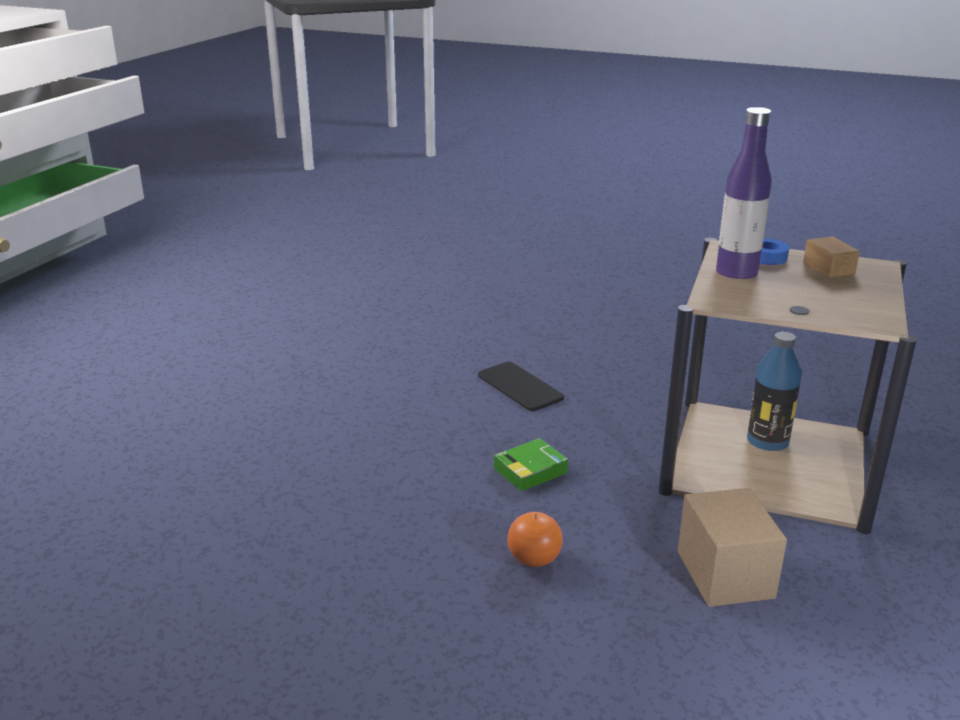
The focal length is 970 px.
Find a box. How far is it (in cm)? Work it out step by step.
Pixel: (731, 546)
Edges: (726, 490), (738, 602)
Span in pixels = √((738 − 726)² + (602 − 490)²) = 113 px
True span ≈ 14.2 cm
Distance = focal length × true span ÷ span in pixels = 970 × 14.2 ÷ 113 = 121.9 cm
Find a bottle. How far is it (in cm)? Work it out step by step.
Pixel: (746, 202)
Edges: (735, 278), (759, 108)
Span in pixels = √((759 − 735)² + (278 − 108)²) = 172 px
True span ≈ 23.5 cm
Distance = focal length × true span ÷ span in pixels = 970 × 23.5 ÷ 172 = 132.5 cm
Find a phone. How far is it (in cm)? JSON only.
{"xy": [521, 386], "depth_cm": 169.3}
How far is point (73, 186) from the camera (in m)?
2.296
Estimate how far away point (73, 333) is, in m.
1.890
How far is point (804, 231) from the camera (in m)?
2.403
